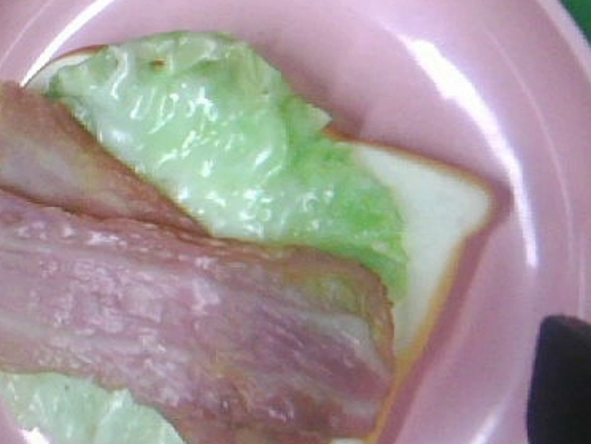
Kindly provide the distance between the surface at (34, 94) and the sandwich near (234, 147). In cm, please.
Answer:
About 5.7 cm, straight-line.
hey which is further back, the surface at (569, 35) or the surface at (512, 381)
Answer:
The surface at (512, 381) is deeper.
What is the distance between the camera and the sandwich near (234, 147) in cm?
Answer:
The sandwich near (234, 147) sits about 20.1 cm away.
